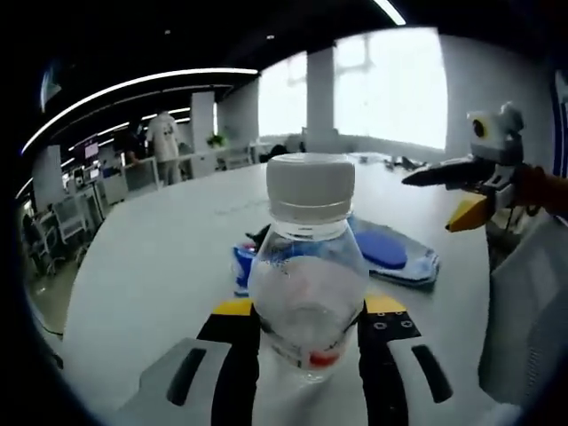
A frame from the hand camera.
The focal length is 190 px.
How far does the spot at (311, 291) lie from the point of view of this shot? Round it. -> The depth is 7 centimeters.
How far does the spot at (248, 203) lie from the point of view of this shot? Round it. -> The depth is 51 centimeters.
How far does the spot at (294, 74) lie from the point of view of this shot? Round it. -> The depth is 285 centimeters.
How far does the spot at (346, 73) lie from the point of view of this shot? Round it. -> The depth is 216 centimeters.
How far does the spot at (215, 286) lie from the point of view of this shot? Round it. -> The depth is 23 centimeters.
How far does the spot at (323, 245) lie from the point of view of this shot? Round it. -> The depth is 7 centimeters.
